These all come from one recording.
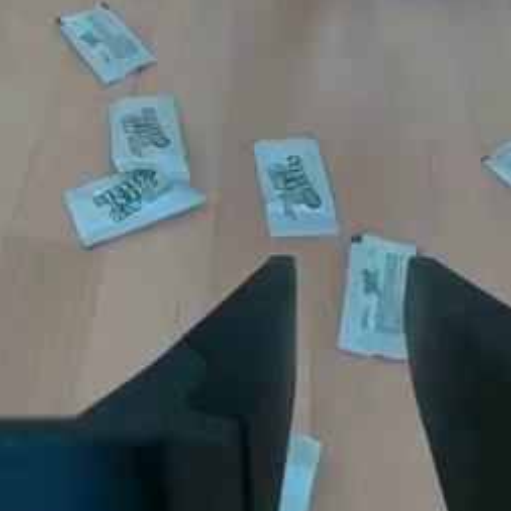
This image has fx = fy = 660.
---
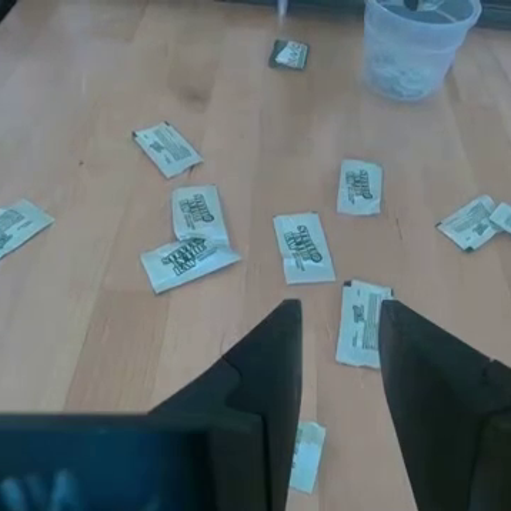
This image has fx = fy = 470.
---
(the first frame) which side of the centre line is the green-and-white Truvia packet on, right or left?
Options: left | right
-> left
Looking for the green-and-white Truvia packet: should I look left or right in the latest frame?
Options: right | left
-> right
